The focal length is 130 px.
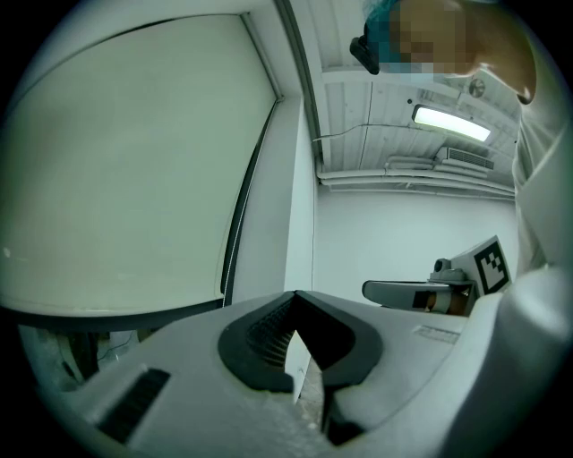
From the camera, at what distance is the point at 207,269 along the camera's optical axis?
1.363 ft

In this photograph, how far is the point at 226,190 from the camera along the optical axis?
19.86 inches

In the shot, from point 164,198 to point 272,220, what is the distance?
1.253 feet

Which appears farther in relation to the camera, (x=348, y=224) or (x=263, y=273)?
(x=348, y=224)

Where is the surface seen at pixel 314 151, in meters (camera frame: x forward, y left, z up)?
(1.706, -0.358, 1.061)

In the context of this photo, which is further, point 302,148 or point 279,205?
point 302,148

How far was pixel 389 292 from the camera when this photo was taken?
0.404 feet

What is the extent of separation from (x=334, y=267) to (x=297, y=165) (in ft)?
4.870

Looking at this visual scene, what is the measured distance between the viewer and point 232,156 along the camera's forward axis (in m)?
0.511

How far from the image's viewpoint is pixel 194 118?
0.301m

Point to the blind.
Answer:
(116,162)

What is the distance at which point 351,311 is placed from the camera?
70 millimetres

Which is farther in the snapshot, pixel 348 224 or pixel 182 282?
pixel 348 224

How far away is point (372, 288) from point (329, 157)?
177.0cm

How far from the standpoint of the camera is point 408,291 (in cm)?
10.7

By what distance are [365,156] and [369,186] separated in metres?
0.450

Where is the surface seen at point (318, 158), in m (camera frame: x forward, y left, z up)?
(1.741, -0.411, 0.969)

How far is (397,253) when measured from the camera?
5.051 feet
